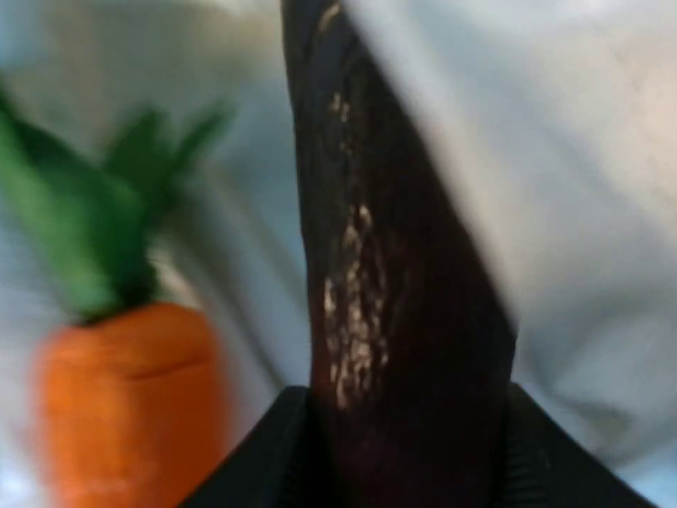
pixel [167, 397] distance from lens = 14.7 cm
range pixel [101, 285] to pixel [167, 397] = 2.9 cm
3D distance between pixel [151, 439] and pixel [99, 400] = 1.4 cm
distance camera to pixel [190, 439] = 14.9 cm
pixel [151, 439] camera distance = 14.4 cm
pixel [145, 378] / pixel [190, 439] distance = 1.8 cm
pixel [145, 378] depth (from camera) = 14.5 cm
